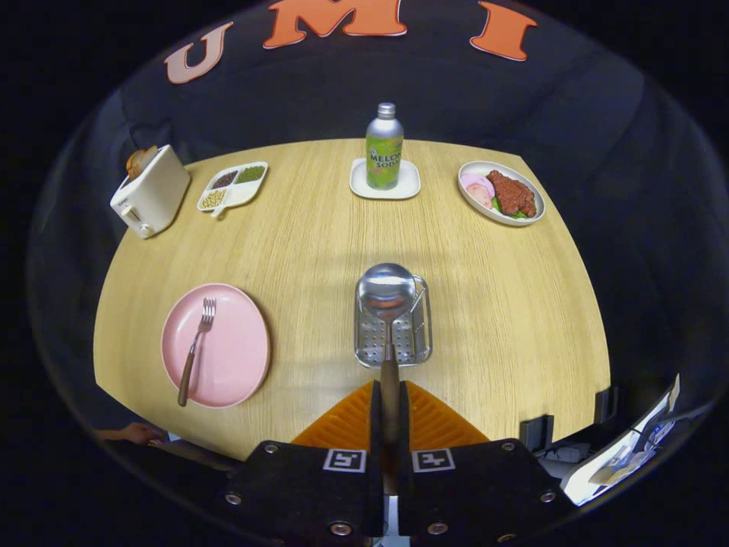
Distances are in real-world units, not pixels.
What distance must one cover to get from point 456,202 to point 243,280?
0.414 metres

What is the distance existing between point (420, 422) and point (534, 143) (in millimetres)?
895

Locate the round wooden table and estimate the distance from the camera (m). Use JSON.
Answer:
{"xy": [506, 304], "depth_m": 0.328}

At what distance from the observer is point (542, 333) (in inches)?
11.74

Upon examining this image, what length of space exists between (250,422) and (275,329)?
16.3 centimetres

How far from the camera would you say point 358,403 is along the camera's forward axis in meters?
0.109

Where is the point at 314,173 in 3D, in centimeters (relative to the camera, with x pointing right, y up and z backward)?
(-11.5, 25.1, -50.1)

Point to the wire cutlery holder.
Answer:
[417, 338]

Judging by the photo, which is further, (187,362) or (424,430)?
(187,362)

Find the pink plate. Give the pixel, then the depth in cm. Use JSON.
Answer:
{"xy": [232, 357], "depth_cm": 30.6}

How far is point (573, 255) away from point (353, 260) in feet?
1.415

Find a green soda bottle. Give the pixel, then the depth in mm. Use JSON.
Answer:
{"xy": [385, 149], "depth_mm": 355}

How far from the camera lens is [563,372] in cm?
26.1

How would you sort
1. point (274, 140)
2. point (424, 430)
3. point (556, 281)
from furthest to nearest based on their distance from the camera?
point (274, 140), point (556, 281), point (424, 430)

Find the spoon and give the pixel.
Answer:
[387, 292]

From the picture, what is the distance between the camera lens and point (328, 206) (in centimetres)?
44.3

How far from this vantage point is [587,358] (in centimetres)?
26.5

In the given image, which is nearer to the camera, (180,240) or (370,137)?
(370,137)

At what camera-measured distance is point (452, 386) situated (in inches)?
10.82

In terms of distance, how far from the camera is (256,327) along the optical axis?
32.0 centimetres

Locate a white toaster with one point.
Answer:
[150,191]

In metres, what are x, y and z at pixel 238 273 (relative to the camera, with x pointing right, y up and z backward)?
(-0.211, 0.003, -0.380)

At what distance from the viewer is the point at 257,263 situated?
1.270ft
